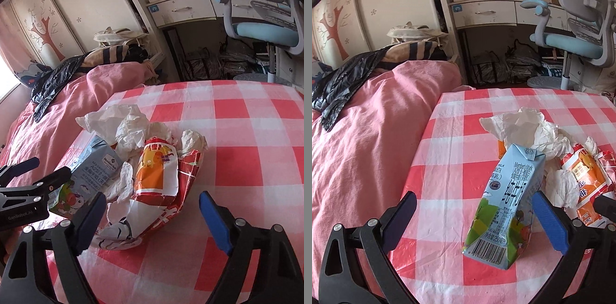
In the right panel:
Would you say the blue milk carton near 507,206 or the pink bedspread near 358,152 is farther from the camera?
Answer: the pink bedspread
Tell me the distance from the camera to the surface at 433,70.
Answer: 39.8 centimetres
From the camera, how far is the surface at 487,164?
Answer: 20.0 centimetres
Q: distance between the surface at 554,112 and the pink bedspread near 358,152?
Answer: 37.4 centimetres
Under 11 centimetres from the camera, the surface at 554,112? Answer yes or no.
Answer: no
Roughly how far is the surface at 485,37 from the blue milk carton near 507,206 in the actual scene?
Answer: 155.2 centimetres
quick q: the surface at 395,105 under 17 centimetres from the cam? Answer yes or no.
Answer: no
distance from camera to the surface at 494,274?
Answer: 10.9 centimetres
